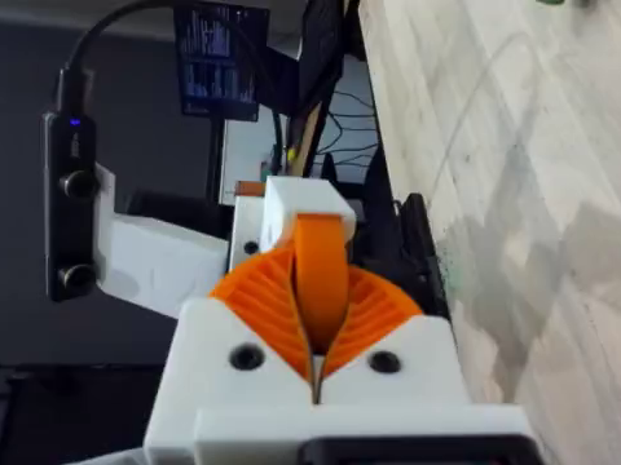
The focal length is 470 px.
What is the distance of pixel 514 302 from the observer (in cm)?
32.4

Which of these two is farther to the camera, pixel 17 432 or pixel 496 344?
pixel 17 432

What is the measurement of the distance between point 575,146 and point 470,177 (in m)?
0.117

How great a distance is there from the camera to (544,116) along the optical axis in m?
0.304

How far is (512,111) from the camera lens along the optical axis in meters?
0.336

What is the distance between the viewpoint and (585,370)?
259 millimetres

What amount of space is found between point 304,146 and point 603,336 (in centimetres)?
161.5

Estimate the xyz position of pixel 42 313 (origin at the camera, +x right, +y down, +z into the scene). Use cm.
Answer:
(-107.4, 32.4, 188.0)

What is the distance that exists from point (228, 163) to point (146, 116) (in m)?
0.582

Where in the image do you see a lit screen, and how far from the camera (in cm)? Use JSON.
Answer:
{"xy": [217, 58], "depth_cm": 199.9}

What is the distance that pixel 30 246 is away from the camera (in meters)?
2.002

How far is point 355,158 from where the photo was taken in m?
2.761

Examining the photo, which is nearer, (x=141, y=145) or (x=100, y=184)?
(x=100, y=184)

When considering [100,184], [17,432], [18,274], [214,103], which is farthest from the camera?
[214,103]

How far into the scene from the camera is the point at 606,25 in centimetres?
25.8

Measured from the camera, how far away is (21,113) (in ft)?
7.566

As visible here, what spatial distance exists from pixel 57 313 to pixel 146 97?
153.8cm

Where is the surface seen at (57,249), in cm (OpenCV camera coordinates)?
(-16.0, 1.1, 29.7)
